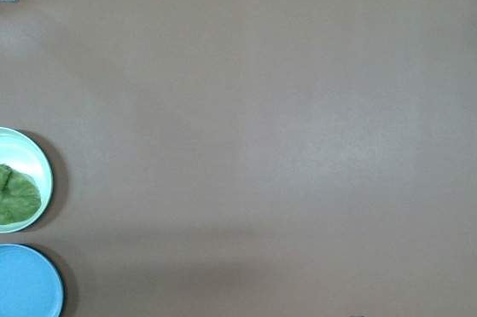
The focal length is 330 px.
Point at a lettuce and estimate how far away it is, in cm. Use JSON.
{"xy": [17, 195], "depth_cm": 61.7}
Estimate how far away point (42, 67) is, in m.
0.628
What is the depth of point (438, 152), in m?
0.621
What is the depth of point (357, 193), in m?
0.631
